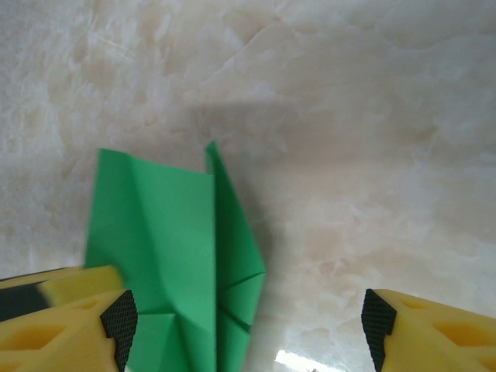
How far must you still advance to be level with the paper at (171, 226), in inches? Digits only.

3.1

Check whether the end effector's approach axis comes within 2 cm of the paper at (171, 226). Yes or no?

no

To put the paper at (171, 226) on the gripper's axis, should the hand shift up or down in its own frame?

down

